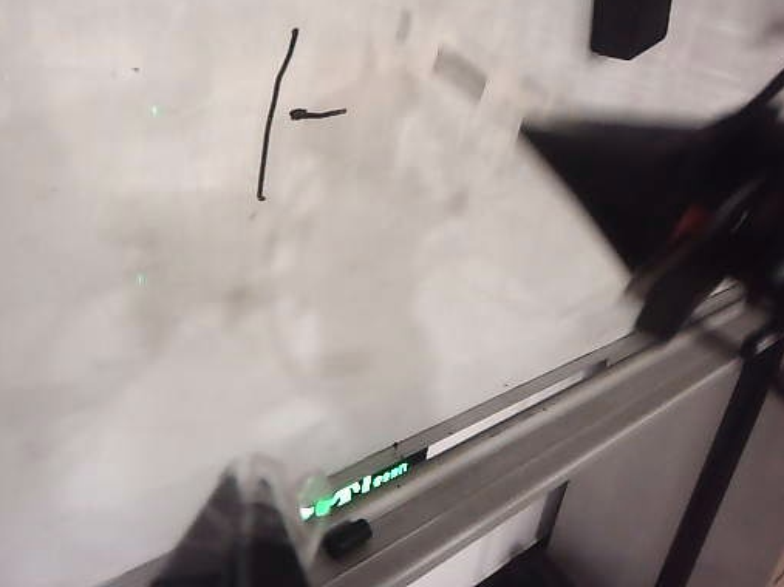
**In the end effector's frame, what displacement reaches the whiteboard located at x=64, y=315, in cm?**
The hand-frame displacement from the fingertips to the whiteboard located at x=64, y=315 is 10 cm left, 11 cm down and 18 cm forward.

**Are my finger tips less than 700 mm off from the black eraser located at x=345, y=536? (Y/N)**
Y

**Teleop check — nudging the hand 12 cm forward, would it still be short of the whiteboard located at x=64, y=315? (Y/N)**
Y

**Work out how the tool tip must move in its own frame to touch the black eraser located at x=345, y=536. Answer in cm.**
Using the gripper's own axes, the move from the fingertips to the black eraser located at x=345, y=536 is 3 cm right, 35 cm down and 25 cm forward.

